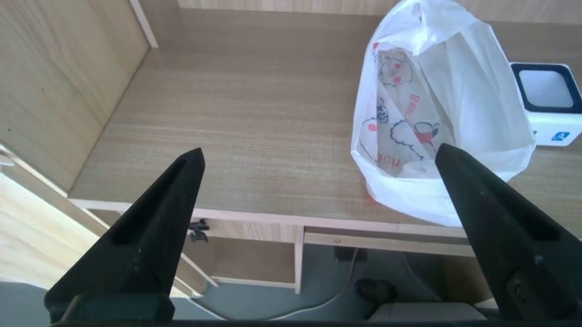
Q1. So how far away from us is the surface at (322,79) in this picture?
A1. Around 50.6 cm.

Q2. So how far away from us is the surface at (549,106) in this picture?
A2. Around 39.8 cm.

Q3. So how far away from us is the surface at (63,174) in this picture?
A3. Around 37.5 cm.

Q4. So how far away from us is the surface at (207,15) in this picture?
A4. Around 61.0 cm.

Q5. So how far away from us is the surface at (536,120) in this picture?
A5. Around 39.5 cm.

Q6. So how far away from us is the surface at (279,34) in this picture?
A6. Around 57.6 cm.

